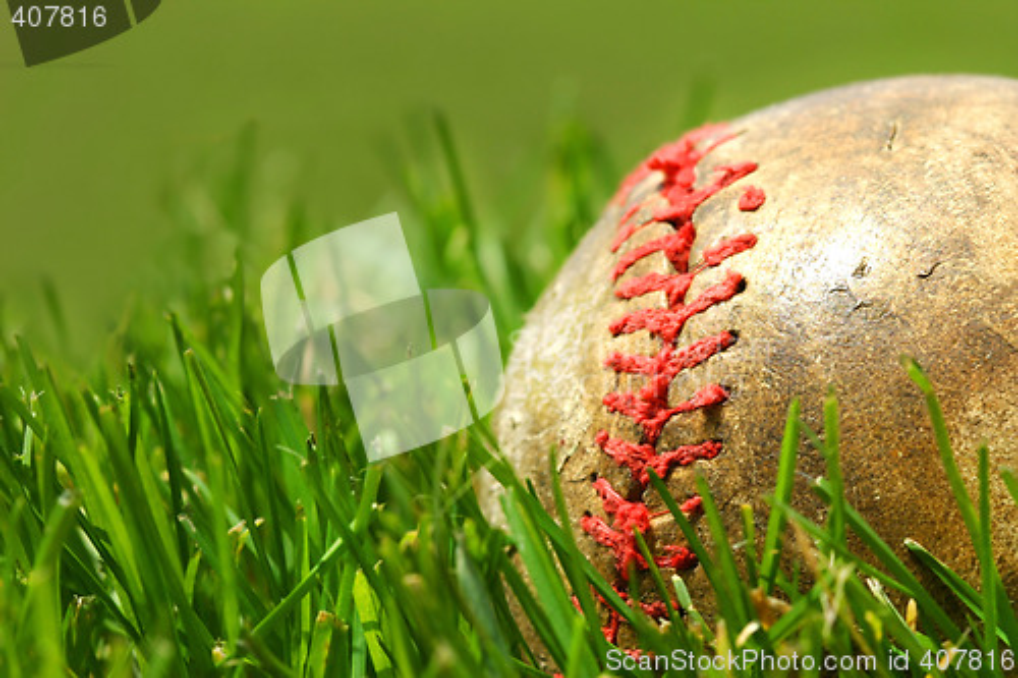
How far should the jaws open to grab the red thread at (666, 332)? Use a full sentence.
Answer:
Edge to edge, the red thread at (666, 332) spans 12 millimetres.
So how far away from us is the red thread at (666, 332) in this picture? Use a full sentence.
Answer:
The camera is separated from the red thread at (666, 332) by 161 millimetres.
